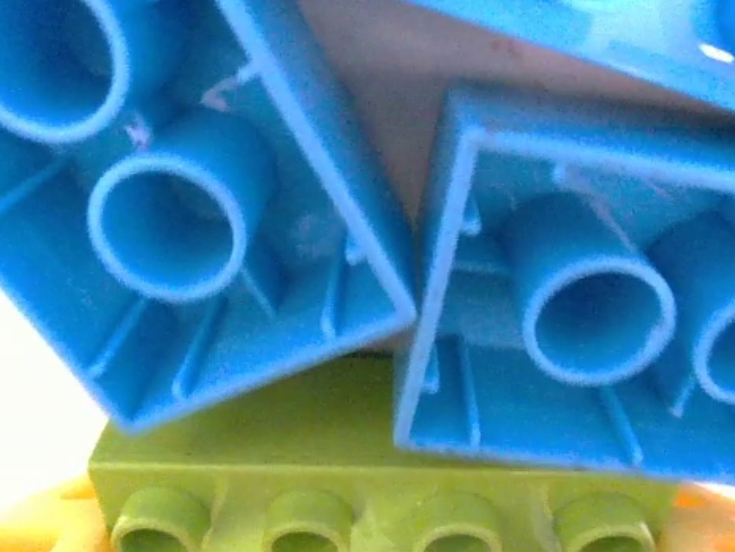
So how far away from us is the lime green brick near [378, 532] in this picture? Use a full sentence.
Looking through the camera, the lime green brick near [378, 532] is about 7.2 centimeters away.
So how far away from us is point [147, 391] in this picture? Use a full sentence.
Looking through the camera, point [147, 391] is about 6.3 centimeters away.
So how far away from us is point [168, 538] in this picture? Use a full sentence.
Looking through the camera, point [168, 538] is about 7.1 centimeters away.
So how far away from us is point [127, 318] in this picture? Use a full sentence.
Looking through the camera, point [127, 318] is about 6.4 centimeters away.
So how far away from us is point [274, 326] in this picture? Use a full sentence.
Looking through the camera, point [274, 326] is about 6.1 centimeters away.
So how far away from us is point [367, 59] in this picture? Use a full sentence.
Looking through the camera, point [367, 59] is about 6.2 centimeters away.
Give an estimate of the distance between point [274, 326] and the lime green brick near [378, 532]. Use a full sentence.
The straight-line distance between point [274, 326] and the lime green brick near [378, 532] is 2.9 centimeters.
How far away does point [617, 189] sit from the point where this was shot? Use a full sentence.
The camera sees point [617, 189] at a depth of 6.1 centimeters.
